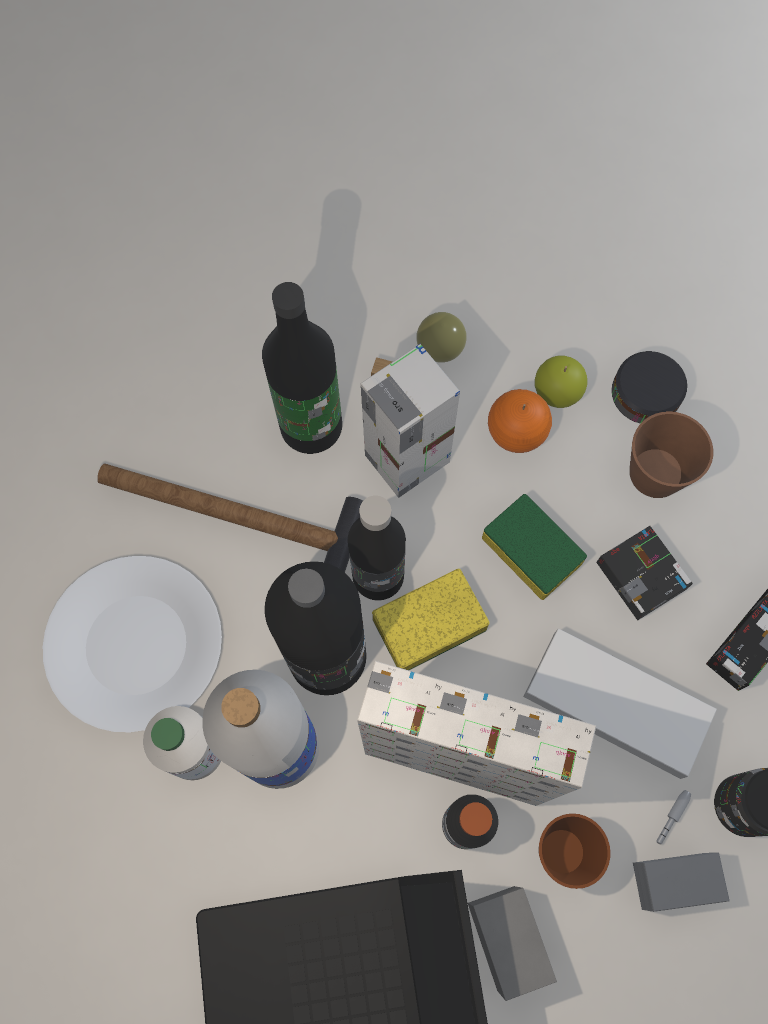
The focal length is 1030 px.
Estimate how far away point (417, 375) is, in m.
1.05
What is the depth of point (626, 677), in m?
1.12
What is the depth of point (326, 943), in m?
1.05
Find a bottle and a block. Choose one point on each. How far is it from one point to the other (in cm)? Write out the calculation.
Bottle: pixel (470, 822), depth ~ 96.3 cm
Block: pixel (680, 882), depth ~ 103.4 cm
Difference in the image plane ~ 23.1 cm
Depth difference = 103.4 - 96.3 = 7.1 cm
Straight-line distance = sqrt(difference in the image plane**2 + depth difference**2) = sqrt(23.1**2 + 7.1**2) = 24.2 cm
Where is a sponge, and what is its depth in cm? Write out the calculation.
Position in the image: (533, 546)
Edges: (501, 514), (565, 578)
Apparent size = sqrt((565 - 501)**2 + (578 - 514)**2) = 91 px
Physical size ~ 10.2 cm
Depth = focal length * physical size / apparent size = 1030 * 10.2 / 91 = 115.5 cm
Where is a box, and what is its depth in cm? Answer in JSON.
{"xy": [409, 419], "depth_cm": 103.9}
